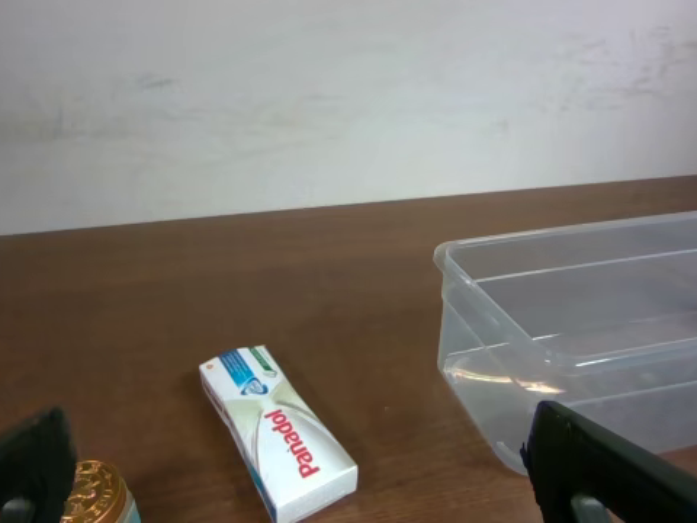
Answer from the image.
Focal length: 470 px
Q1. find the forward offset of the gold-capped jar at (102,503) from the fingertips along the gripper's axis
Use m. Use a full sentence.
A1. The gold-capped jar at (102,503) lies ahead of the gripper tips, along the gripper axis, by 0.070 metres.

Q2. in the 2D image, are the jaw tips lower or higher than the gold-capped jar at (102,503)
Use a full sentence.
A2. In the 2D image, the jaw tips appear higher than the gold-capped jar at (102,503).

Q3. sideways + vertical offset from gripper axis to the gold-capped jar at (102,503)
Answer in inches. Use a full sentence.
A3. Aligning the claw with the gold-capped jar at (102,503) in the gripper frame takes 3.6 inches to the left and 4.6 inches down.

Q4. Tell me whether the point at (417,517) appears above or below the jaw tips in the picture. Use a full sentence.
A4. In the picture, the point at (417,517) is below the jaw tips.

